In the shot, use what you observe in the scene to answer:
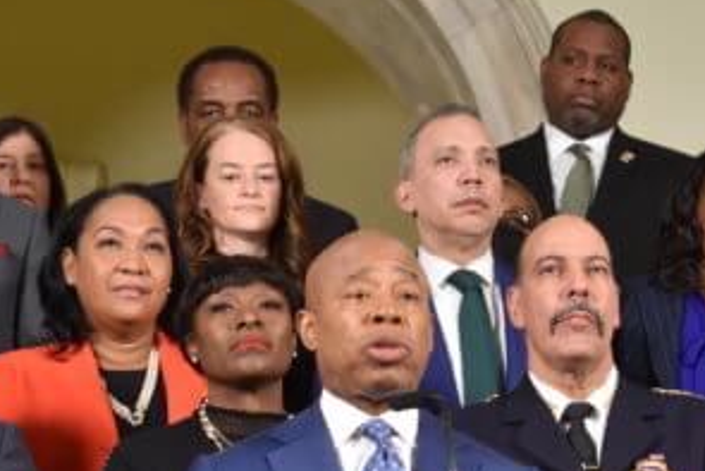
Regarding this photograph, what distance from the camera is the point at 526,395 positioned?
16.0 ft

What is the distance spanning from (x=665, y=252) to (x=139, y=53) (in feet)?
26.2

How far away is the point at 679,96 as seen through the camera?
32.2 ft

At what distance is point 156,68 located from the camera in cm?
1374

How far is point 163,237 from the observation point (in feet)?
17.5

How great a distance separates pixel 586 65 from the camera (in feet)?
23.3

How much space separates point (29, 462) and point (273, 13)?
9439mm

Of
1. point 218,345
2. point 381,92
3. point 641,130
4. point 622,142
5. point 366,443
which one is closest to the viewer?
point 366,443

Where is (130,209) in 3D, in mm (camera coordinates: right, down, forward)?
(-427, -51, 5367)

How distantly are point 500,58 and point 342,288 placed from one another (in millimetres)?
5514

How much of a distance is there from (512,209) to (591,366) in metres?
1.37

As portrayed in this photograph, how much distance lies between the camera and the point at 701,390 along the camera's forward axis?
220 inches

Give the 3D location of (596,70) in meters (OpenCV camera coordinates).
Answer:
(0.61, -0.42, 7.10)

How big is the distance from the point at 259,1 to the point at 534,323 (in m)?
8.70

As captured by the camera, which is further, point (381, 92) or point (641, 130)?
point (381, 92)

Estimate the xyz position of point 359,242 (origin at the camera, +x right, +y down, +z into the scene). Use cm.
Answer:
(1, 1, 454)

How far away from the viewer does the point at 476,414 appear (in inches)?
190

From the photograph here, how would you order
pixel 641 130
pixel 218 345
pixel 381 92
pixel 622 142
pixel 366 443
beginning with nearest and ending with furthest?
pixel 366 443 → pixel 218 345 → pixel 622 142 → pixel 641 130 → pixel 381 92

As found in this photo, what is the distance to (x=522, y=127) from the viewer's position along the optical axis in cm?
976

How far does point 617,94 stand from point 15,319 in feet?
6.25

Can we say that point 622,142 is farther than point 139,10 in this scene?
No

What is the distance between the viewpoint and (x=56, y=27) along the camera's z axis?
13.7 meters

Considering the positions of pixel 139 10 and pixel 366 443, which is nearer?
pixel 366 443
